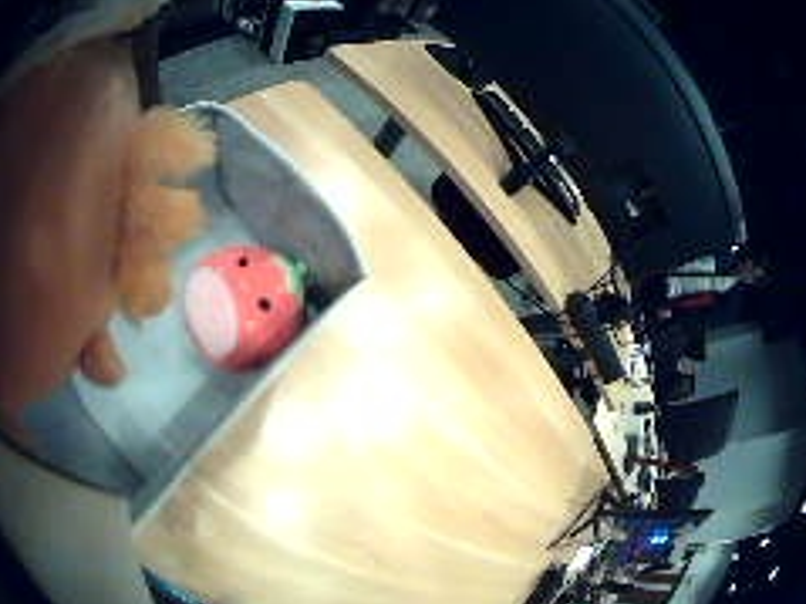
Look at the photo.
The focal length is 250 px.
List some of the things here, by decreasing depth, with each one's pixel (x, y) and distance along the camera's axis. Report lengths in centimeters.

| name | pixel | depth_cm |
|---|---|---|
| wooden desk | [433, 106] | 46.7 |
| red strawberry plush toy | [244, 305] | 19.6 |

